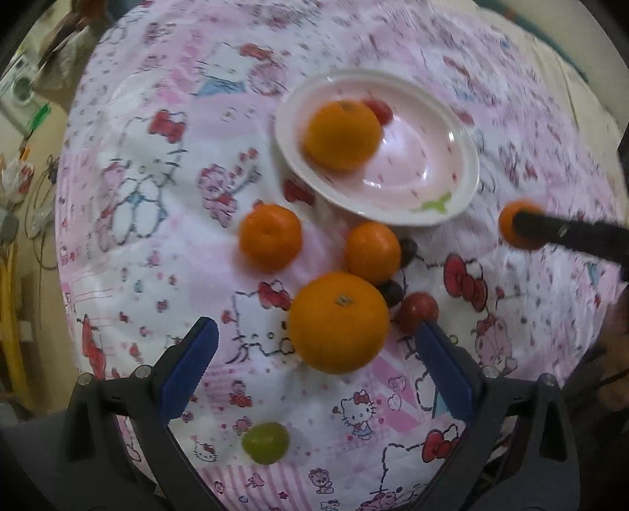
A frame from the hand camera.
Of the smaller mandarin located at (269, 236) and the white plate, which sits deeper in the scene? The white plate.
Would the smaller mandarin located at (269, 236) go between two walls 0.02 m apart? No.
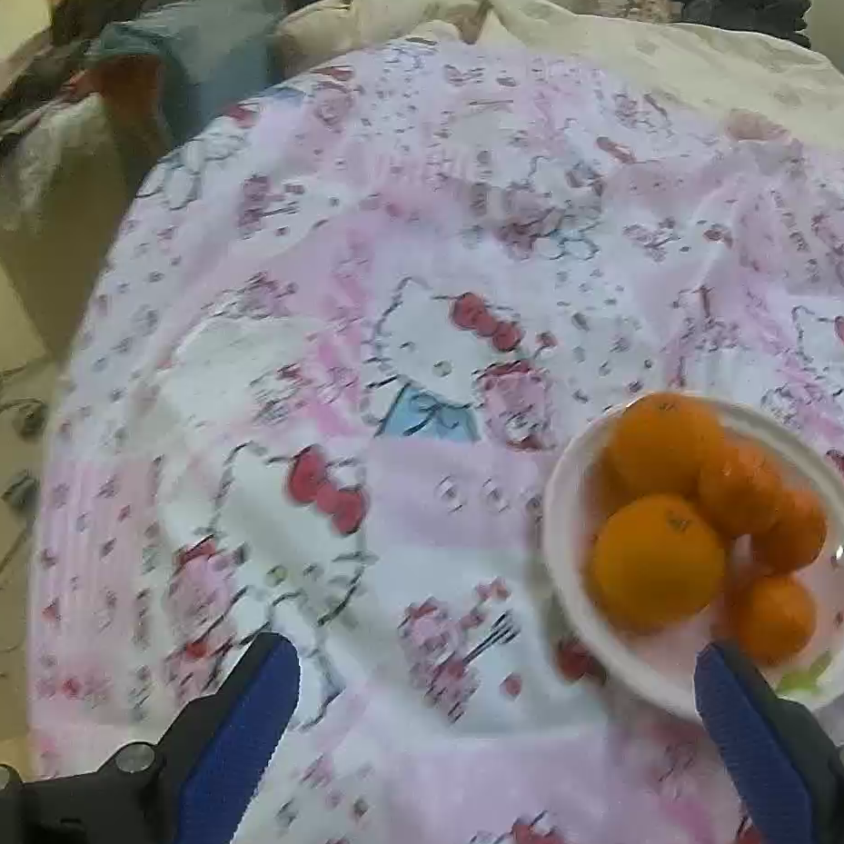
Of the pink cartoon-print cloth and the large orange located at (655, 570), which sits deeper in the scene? The pink cartoon-print cloth.
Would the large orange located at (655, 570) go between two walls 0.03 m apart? No.
